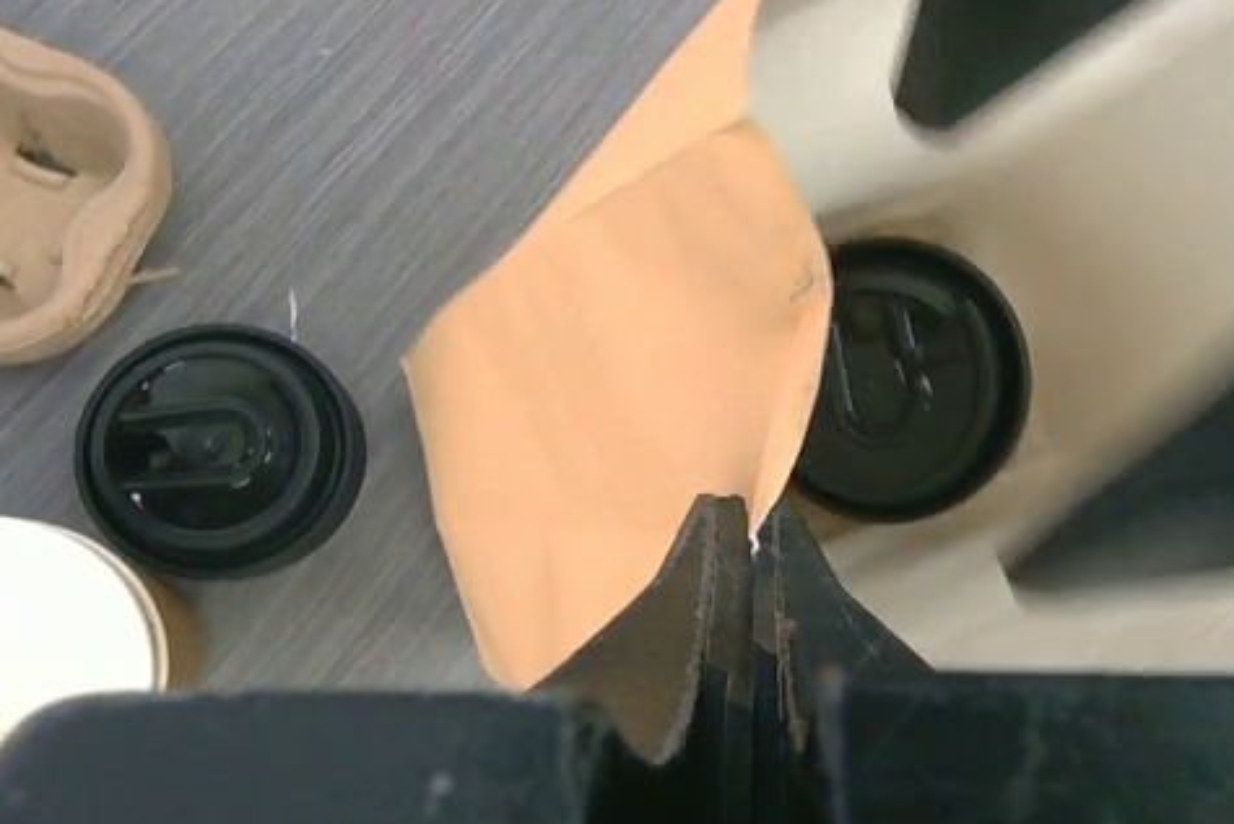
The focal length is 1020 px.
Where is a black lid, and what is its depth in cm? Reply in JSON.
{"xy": [216, 440], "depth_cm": 34.1}
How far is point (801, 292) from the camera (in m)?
0.133
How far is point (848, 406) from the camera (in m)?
0.313
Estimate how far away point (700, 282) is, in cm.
15.1
